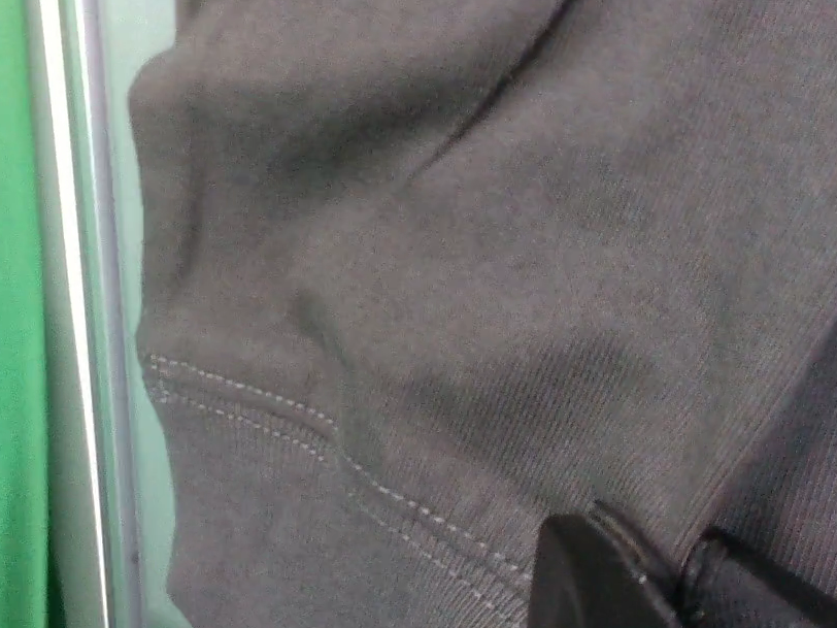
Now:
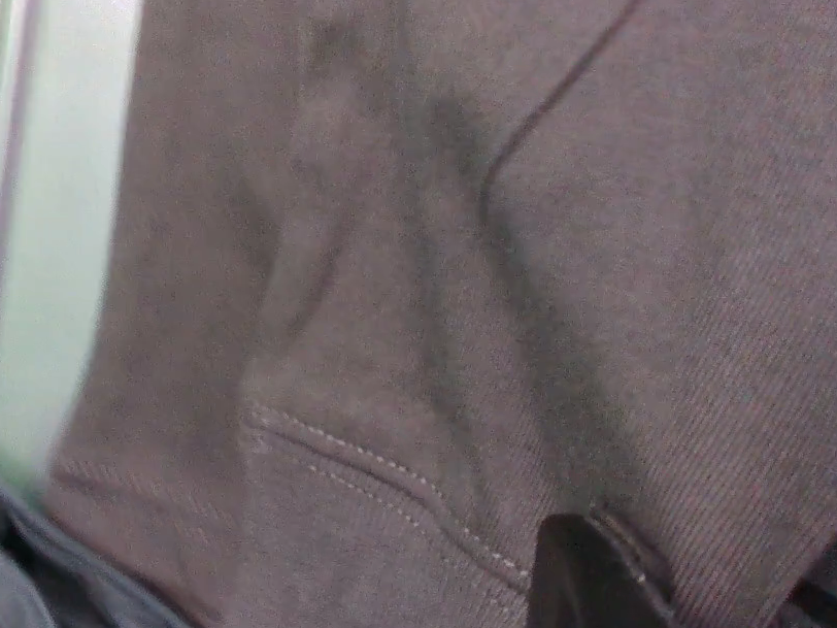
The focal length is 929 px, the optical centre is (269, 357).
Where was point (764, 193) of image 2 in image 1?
out of view
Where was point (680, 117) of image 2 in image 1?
out of view
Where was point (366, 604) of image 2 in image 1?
out of view
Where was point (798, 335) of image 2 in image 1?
out of view
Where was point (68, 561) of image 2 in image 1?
out of view
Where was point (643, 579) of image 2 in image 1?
on the gripper
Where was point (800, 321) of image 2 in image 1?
out of view
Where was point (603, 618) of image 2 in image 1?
on the gripper
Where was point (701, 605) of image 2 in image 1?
on the gripper
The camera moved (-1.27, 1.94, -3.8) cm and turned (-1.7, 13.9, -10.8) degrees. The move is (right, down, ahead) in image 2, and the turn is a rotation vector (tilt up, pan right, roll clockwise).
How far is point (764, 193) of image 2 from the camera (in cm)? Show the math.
Match in image 1: out of view, so can't triangulate
Depth ≈ 11.0 cm
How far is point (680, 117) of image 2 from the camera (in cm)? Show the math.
Match in image 1: out of view, so can't triangulate
Depth ≈ 11.8 cm
